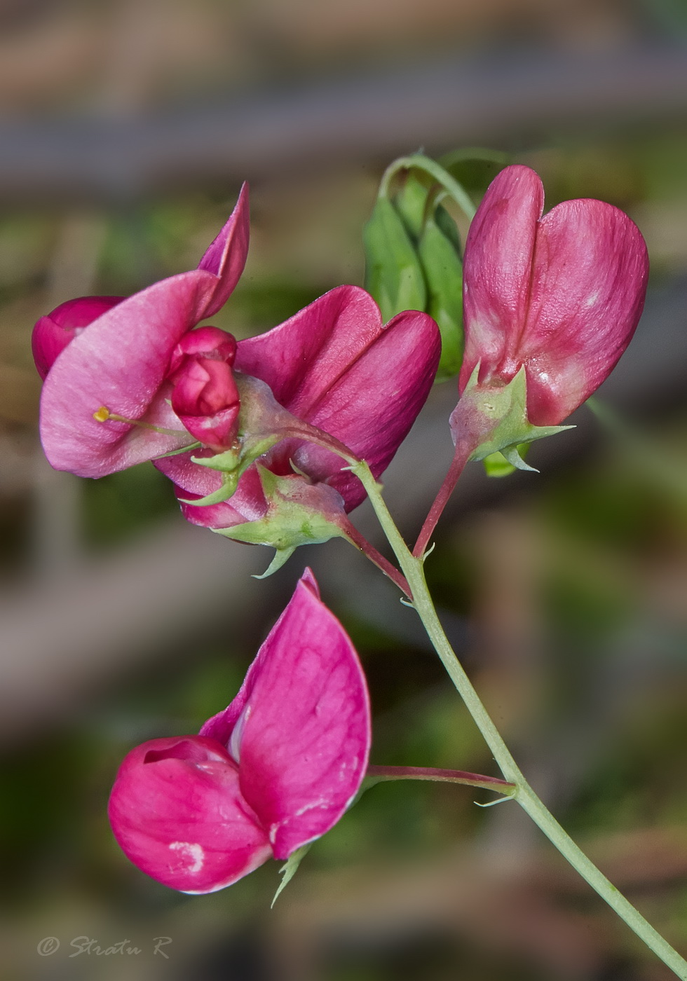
Camera-to-light pink petal located at (299, 725) range in cm? Answer: 8.1 cm
What's the camera depth reading for the reddish stem segment located at (439, 777) in cm? Answer: 8.2 cm
How far away from the viewer does the green calyx located at (291, 517) sit in cm? Answer: 8.7 cm
How far is the flower cluster located at (302, 480) from me, looking through this camera in cm? Answer: 8.8 cm
How far off is the point at (85, 411) from whoever took this picture in cm? Answer: 8.0 cm
